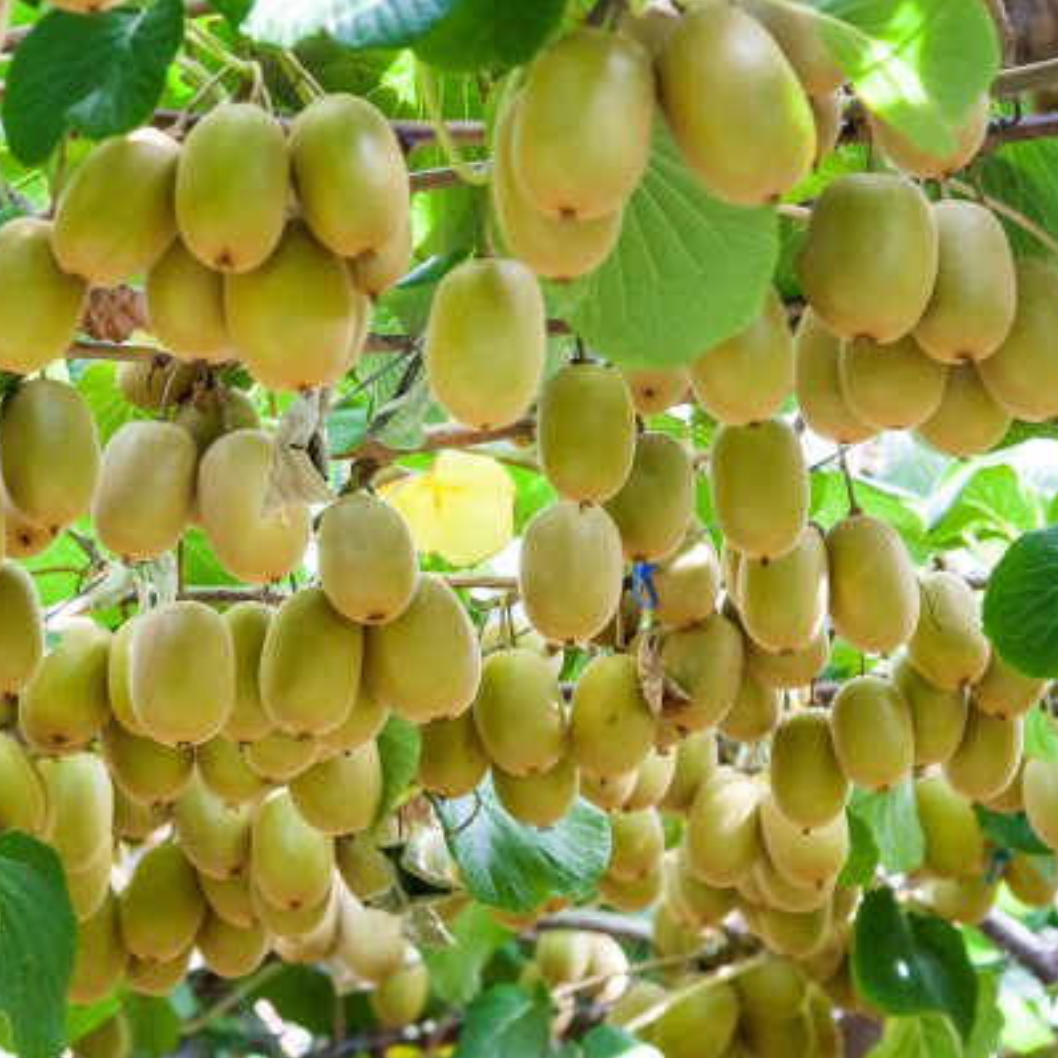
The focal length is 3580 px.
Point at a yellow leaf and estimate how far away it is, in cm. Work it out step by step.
Pixel: (458, 506)
Edge pixels: (384, 487), (511, 522)
Apparent size = √((511 - 384)² + (522 - 487)²) = 132 px
Real size ≈ 7.0 cm
Depth = focal length × real size / apparent size = 3580 × 7.0 / 132 = 189.8 cm
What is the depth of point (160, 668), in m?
1.599
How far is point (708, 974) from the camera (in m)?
2.518
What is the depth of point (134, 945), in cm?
192.2
